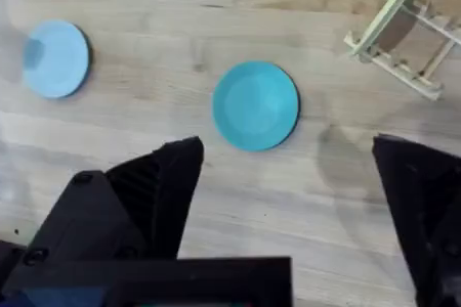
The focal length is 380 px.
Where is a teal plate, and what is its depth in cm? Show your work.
Position in the image: (256, 96)
Edge pixels: (255, 61), (255, 150)
Size in the image = 150 − 61 = 89 px
Actual size ≈ 11.4 cm
Distance = focal length × actual size ÷ size in the image = 380 × 11.4 ÷ 89 = 48.7 cm
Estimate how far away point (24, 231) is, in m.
0.568
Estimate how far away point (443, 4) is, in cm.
43.3
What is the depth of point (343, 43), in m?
0.460
